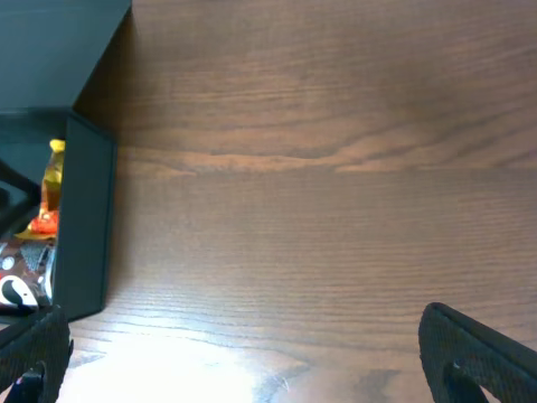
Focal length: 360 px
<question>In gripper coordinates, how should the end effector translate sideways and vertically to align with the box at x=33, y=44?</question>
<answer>221mm to the left, then 63mm up</answer>
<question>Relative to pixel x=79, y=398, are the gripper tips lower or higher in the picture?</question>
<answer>higher</answer>
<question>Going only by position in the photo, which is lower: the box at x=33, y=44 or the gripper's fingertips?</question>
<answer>the gripper's fingertips</answer>
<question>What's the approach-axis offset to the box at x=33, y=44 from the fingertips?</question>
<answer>341mm</answer>
